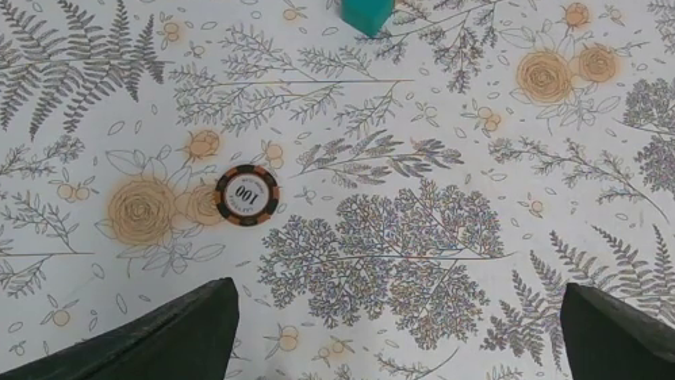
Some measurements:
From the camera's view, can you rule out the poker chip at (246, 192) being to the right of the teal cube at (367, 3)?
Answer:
Yes.
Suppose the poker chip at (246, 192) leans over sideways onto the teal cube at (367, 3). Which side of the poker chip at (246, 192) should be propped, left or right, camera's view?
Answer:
Right.
